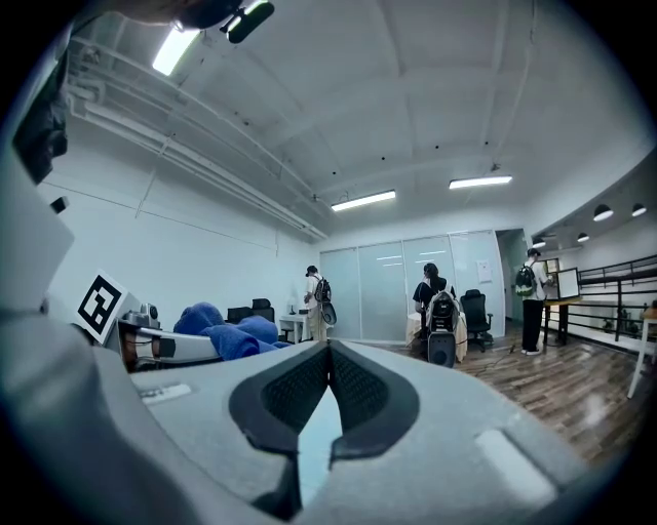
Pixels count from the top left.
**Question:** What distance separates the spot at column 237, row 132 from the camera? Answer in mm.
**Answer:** 1791 millimetres.

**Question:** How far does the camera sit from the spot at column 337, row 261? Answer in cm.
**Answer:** 402.5 centimetres.

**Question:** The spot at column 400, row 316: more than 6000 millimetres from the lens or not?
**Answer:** No.

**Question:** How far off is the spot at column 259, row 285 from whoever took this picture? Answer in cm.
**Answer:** 272.4 centimetres.

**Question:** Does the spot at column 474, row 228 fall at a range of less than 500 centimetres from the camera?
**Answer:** Yes.

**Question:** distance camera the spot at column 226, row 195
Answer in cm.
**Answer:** 228.4 centimetres.

